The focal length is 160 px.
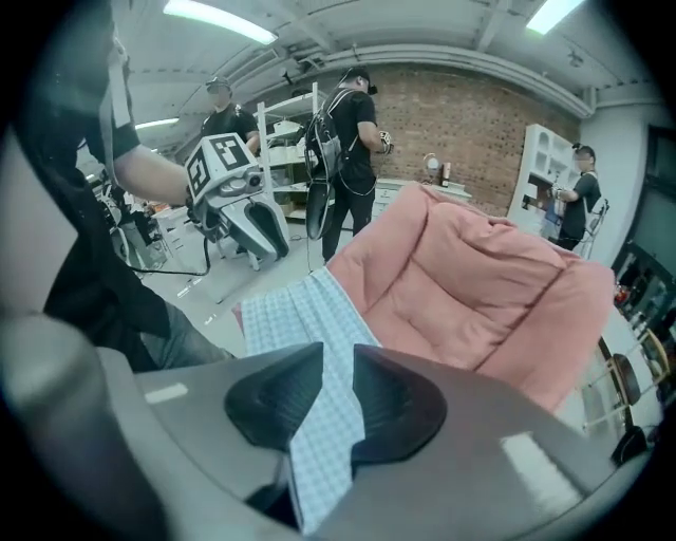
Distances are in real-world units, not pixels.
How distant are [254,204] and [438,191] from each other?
51.5 centimetres

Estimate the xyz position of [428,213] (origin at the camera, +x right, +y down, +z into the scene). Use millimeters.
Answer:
(261, -155, 437)

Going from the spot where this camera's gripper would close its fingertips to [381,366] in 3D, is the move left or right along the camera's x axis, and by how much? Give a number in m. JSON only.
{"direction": "right", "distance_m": 0.029}

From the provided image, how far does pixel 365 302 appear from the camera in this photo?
0.52m

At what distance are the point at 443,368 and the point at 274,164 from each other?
2.92 m

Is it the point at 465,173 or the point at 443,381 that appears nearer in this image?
the point at 443,381

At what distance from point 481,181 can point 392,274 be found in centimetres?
248.5

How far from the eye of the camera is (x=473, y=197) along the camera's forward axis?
5.996ft

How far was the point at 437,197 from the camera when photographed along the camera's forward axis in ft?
1.41

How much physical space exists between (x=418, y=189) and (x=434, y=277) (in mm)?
287

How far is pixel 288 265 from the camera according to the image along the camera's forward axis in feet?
5.35

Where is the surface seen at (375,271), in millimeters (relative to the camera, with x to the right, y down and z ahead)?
(102, 20, 484)

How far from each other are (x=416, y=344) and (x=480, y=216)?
1.296 ft

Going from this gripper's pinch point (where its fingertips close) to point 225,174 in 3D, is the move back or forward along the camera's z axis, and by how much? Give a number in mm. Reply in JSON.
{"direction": "forward", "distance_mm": 50}

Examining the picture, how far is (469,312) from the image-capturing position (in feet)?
1.09

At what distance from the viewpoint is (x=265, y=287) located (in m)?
1.35

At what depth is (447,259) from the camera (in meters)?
0.38

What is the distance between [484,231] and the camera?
301 mm

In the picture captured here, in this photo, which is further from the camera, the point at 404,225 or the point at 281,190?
the point at 281,190

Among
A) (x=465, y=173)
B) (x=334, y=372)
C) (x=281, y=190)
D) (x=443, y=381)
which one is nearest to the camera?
(x=443, y=381)

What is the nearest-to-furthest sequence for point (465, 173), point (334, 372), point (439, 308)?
1. point (334, 372)
2. point (439, 308)
3. point (465, 173)

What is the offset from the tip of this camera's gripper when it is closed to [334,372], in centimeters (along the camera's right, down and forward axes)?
(-1.1, 18.1, 19.8)

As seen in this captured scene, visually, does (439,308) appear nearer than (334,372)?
No

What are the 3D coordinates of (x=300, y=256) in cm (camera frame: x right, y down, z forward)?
(-48.4, -9.7, 177.7)

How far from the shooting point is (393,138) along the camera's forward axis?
188.1 cm

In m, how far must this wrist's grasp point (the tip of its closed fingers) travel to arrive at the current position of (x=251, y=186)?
0.23

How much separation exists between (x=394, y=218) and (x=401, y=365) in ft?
1.50
